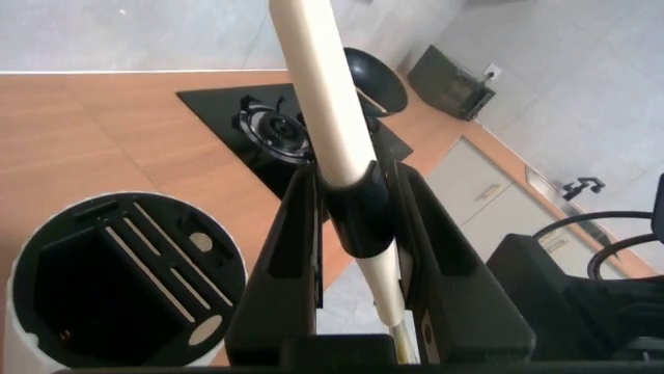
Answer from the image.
1. nearer the camera? point x=433, y=81 or point x=158, y=25
I'd say point x=158, y=25.
2. Less than 85 centimetres between the lens and point x=575, y=58?
no
3. What distance separates point x=588, y=34 from the camera (centimetres)?
About 156 centimetres from the camera.
4. Distance between point x=158, y=25 and point x=448, y=105 please
(in centimetres)
145 centimetres or so.
5. Depth-wise, how much farther is point x=574, y=106 than point x=229, y=110 (centimetres)?
Looks like 88 centimetres.
